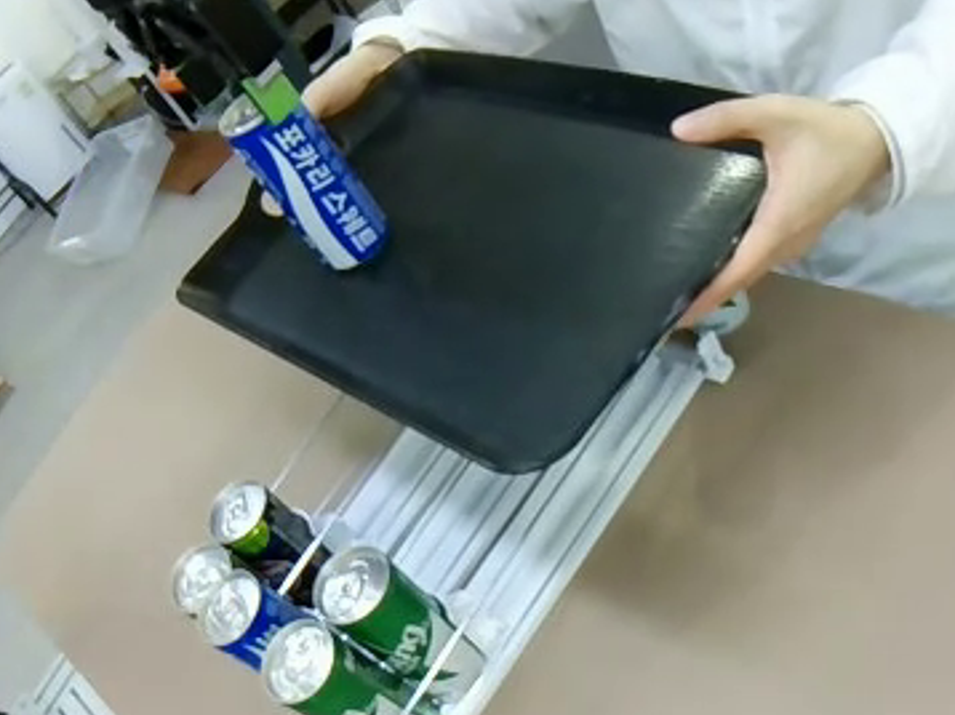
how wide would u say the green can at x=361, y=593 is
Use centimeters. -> About 4.9 cm.
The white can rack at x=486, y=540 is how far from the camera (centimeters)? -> It's roughly 70.4 cm from the lens.
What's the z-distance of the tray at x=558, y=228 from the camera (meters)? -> Approximately 0.572 m.
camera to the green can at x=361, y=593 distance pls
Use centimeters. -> Its depth is about 54.3 cm.
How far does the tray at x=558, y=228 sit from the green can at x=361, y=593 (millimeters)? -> 246 mm
